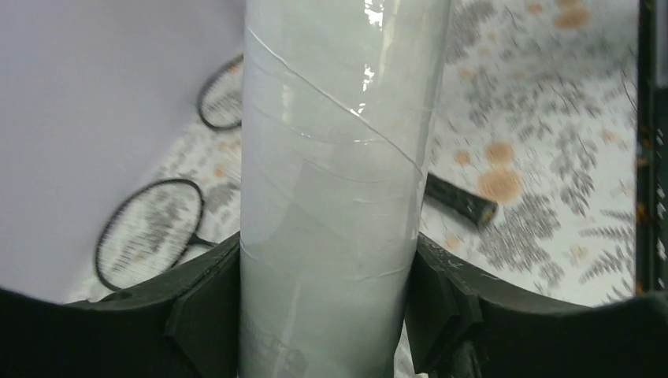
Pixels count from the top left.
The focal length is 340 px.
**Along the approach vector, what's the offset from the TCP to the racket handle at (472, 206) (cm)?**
approx. 11.4 cm

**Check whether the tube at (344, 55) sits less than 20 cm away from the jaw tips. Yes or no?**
yes

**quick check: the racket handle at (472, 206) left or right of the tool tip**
right

